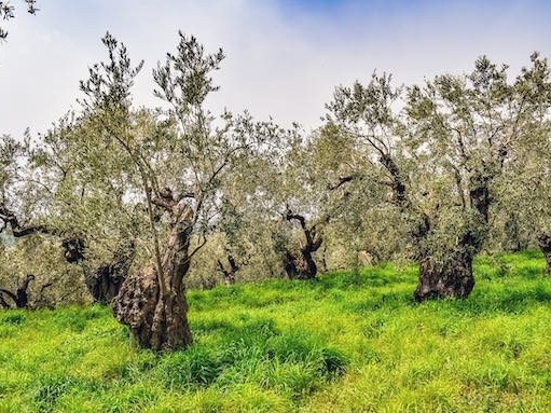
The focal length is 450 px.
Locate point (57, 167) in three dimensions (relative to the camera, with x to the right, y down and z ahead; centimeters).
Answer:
(-1373, -245, 2805)

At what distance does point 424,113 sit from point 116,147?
13721 mm

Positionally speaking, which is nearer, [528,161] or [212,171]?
[212,171]

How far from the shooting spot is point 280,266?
48.1 metres

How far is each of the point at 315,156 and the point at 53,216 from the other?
15834 mm

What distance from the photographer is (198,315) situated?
21.2 metres

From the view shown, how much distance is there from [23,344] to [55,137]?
46.0 feet

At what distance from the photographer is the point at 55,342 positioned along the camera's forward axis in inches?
687

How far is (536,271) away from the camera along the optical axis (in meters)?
27.1

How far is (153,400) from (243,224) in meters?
10.8

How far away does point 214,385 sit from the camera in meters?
10.5

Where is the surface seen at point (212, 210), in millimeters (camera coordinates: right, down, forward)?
(-2544, 174, 18238)

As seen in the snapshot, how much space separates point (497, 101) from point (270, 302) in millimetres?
15330

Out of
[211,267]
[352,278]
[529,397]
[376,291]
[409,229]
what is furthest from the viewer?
[211,267]

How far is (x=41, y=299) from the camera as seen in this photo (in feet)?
138

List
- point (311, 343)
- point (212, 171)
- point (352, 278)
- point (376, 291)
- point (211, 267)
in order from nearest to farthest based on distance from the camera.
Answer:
point (311, 343) < point (212, 171) < point (376, 291) < point (352, 278) < point (211, 267)

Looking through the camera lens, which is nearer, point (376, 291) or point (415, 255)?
point (415, 255)

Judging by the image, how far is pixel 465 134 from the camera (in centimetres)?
2077

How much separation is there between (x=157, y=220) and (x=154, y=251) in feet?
28.7

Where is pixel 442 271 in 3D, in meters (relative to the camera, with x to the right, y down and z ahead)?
(7.41, 2.87, 20.21)

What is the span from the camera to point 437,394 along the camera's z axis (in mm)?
9358

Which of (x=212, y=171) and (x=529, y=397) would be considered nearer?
(x=529, y=397)

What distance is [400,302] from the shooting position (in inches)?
805
